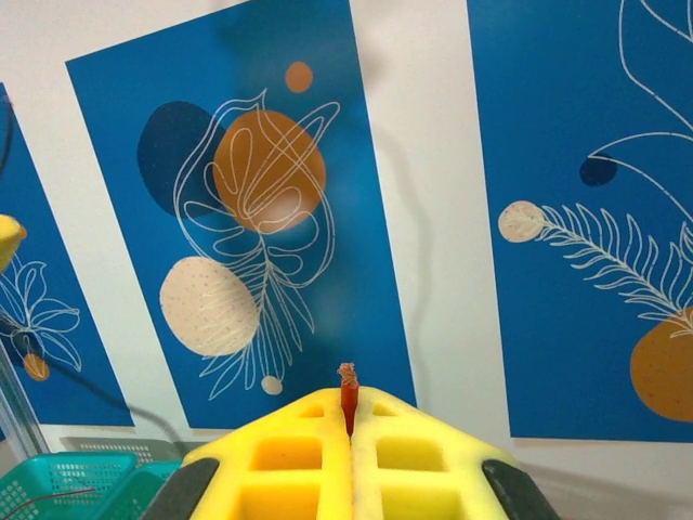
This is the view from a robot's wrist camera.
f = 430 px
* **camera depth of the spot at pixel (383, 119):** 50.2 cm
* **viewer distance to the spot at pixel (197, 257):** 63.6 cm
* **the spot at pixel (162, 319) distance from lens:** 69.3 cm
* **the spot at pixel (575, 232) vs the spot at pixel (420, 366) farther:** the spot at pixel (420, 366)
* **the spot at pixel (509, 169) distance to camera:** 48.1 cm
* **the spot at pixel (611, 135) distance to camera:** 44.4 cm
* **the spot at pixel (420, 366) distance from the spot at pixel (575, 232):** 26.4 cm
